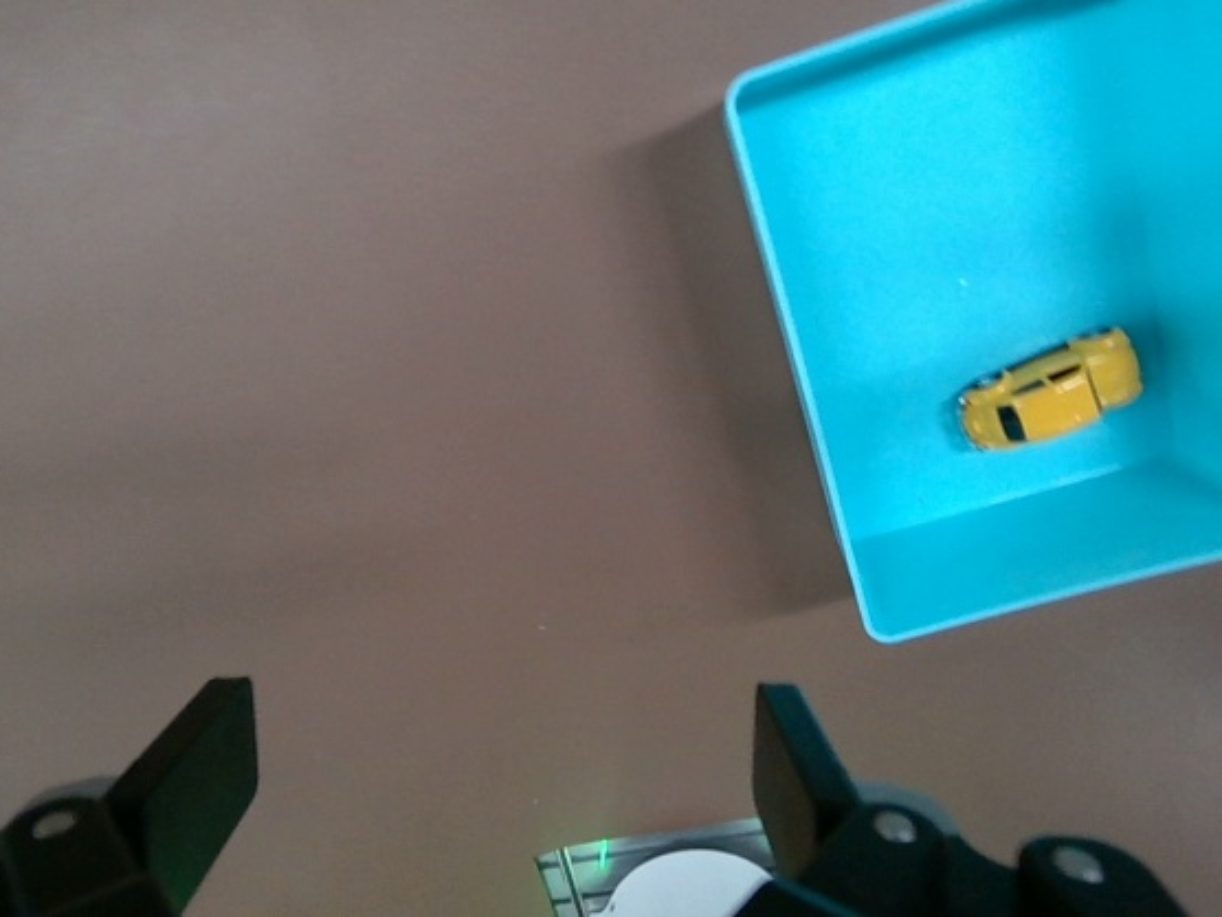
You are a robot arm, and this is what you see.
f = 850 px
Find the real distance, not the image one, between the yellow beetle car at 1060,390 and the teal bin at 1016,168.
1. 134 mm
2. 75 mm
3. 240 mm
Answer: 1
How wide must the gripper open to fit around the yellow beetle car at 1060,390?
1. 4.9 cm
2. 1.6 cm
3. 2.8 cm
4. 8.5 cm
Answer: 1
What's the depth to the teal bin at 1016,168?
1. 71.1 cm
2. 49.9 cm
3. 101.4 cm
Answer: 2
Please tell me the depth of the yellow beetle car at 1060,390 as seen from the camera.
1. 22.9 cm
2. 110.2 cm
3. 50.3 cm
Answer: 3
